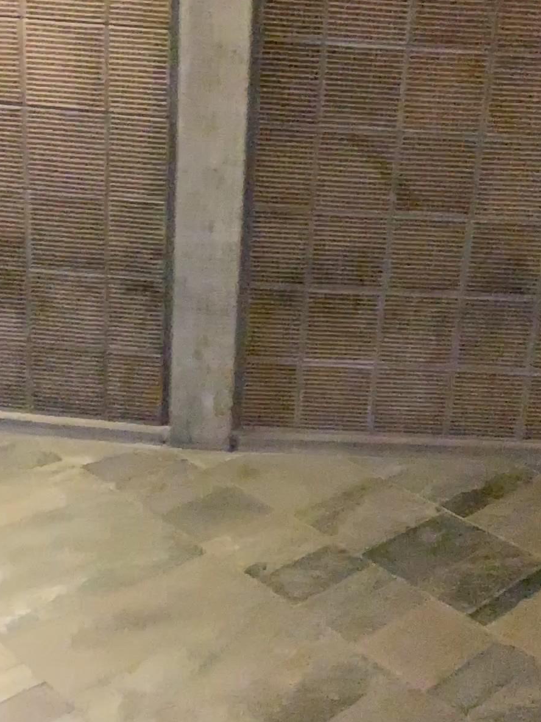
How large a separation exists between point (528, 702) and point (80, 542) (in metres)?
1.22

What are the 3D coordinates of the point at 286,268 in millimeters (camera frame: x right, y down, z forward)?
(50, -293, 3064)

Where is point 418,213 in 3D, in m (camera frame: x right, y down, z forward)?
(0.46, -0.46, 3.00)

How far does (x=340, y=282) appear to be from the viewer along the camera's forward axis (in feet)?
10.1

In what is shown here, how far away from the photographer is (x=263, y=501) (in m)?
2.93

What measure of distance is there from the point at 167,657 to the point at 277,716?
30cm

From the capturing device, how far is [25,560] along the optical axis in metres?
2.56

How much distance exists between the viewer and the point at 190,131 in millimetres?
2888

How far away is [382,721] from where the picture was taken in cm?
206

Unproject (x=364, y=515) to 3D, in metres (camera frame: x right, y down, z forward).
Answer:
(0.28, 0.46, 2.89)

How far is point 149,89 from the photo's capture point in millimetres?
2901

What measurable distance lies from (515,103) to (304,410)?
1182 mm

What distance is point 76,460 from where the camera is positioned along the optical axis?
123 inches

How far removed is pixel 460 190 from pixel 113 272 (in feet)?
3.68

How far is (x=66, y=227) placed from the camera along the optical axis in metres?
3.06

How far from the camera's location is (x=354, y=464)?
10.5ft
